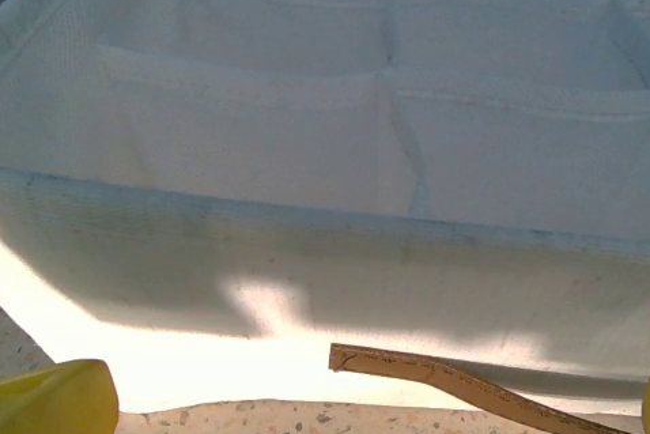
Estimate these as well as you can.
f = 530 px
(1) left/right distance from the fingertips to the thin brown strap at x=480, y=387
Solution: 2.3 cm right.
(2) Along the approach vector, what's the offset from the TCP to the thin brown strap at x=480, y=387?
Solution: 1.9 cm.
